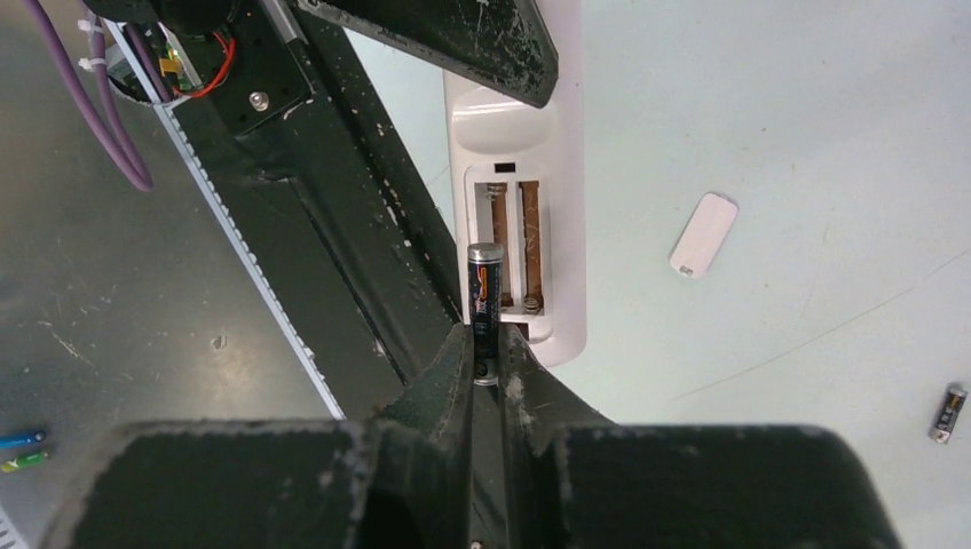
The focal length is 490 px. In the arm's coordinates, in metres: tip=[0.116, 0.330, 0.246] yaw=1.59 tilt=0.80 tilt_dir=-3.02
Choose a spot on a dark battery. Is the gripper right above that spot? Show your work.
Dark battery: pixel (486, 287)
Spot straight below the gripper: (521, 270)
Error right in the image ~ 0.001 m
Error up in the image ~ 0.016 m (as if seen from straight overhead; perspective puts the point's pixel below the landing spot)
Image right, in the arm's axes = (cos(yaw), sin(yaw)) = (cos(1.59), sin(1.59)) = (-0.019, 1.000)
Image up, in the arm's axes = (-sin(yaw), cos(yaw)) = (-1.000, -0.019)
Move = error right * image right + error up * image up = 0.001 * (-0.019, 1.000) + 0.016 * (-1.000, -0.019) = (-0.016, 0.001) m
Goal = tip + move = (0.116, 0.330) + (-0.016, 0.001) = (0.100, 0.331) m
Length of the move = sqrt((-0.016)**2 + 0.001**2) = 0.016 m
Lined up (within 0.02 m)? 0.016 < 0.02, so yes
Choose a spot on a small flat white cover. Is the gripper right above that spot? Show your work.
Small flat white cover: pixel (703, 235)
Spot straight below the gripper: (521, 270)
Error right in the image ~ 0.134 m
Error up in the image ~ 0.027 m
Image right, in the arm's axes = (cos(yaw), sin(yaw)) = (cos(1.59), sin(1.59)) = (-0.019, 1.000)
Image up, in the arm's axes = (-sin(yaw), cos(yaw)) = (-1.000, -0.019)
Move = error right * image right + error up * image up = 0.134 * (-0.019, 1.000) + 0.027 * (-1.000, -0.019) = (-0.030, 0.133) m
Goal = tip + move = (0.116, 0.330) + (-0.030, 0.133) = (0.086, 0.463) m
Length of the move = sqrt((-0.030)**2 + 0.133**2) = 0.136 m
Lined up (within 0.02 m)? 0.136 >= 0.02, so no
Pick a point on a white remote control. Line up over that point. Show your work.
White remote control: pixel (563, 217)
Spot straight below the gripper: (521, 270)
Error right in the image ~ 0.023 m
Error up in the image ~ 0.035 m
Image right, in the arm's axes = (cos(yaw), sin(yaw)) = (cos(1.59), sin(1.59)) = (-0.019, 1.000)
Image up, in the arm's axes = (-sin(yaw), cos(yaw)) = (-1.000, -0.019)
Move = error right * image right + error up * image up = 0.023 * (-0.019, 1.000) + 0.035 * (-1.000, -0.019) = (-0.035, 0.022) m
Goal = tip + move = (0.116, 0.330) + (-0.035, 0.022) = (0.081, 0.352) m
Length of the move = sqrt((-0.035)**2 + 0.022**2) = 0.041 m
Lined up already (within 0.02 m)? 0.041 >= 0.02, so no
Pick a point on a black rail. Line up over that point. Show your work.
Black rail: pixel (286, 217)
Spot straight below the gripper: (521, 270)
Error right in the image ~ -0.183 m
Error up in the image ~ 0.041 m
Image right, in the arm's axes = (cos(yaw), sin(yaw)) = (cos(1.59), sin(1.59)) = (-0.019, 1.000)
Image up, in the arm's axes = (-sin(yaw), cos(yaw)) = (-1.000, -0.019)
Move = error right * image right + error up * image up = -0.183 * (-0.019, 1.000) + 0.041 * (-1.000, -0.019) = (-0.038, -0.184) m
Goal = tip + move = (0.116, 0.330) + (-0.038, -0.184) = (0.078, 0.146) m
Length of the move = sqrt((-0.038)**2 + (-0.184)**2) = 0.188 m
Lined up already (within 0.02 m)? 0.188 >= 0.02, so no
